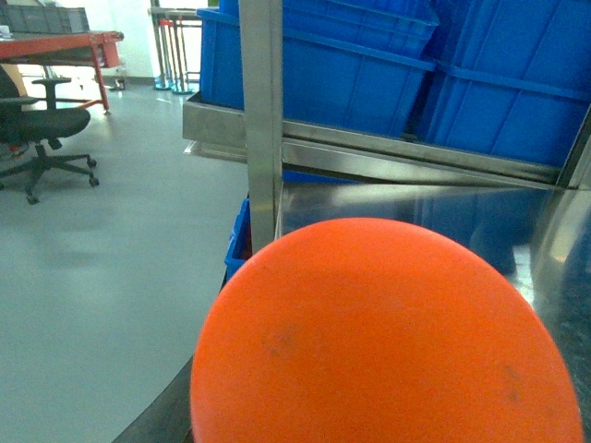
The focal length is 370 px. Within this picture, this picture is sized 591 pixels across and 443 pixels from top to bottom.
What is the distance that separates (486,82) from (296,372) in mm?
794

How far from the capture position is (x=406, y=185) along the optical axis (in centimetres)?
73.0

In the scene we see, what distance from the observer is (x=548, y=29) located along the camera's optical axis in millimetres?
663

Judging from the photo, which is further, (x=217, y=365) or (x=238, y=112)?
(x=238, y=112)

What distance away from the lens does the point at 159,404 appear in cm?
7.6

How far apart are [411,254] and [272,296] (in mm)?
28

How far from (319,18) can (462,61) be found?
11.14 inches

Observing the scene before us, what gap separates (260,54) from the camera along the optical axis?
60.4cm

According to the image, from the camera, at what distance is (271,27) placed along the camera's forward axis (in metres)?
0.579

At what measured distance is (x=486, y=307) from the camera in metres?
0.066

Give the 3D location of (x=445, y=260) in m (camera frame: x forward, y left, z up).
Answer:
(0.072, -0.028, -0.006)

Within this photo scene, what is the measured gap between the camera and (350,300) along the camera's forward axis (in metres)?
0.067

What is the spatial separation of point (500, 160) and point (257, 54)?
53.0 centimetres

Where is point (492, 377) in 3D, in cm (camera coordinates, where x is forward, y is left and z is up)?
(6.0, -3.1, -2.4)

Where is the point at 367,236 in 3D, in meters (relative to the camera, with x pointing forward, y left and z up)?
(0.077, -0.014, -0.001)

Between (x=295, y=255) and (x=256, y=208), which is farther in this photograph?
(x=256, y=208)

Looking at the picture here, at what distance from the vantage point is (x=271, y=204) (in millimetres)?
748

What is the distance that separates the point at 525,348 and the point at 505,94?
0.804 m

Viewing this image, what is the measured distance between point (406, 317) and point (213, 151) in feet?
2.473

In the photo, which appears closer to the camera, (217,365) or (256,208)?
(217,365)

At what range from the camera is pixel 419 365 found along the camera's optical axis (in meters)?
0.061
